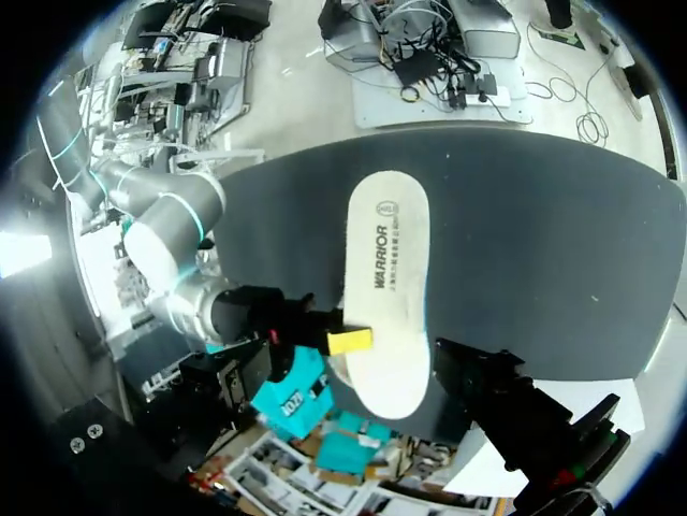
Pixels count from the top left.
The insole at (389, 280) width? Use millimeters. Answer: about 69 millimeters
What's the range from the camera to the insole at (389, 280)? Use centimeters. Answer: about 18.2 centimeters
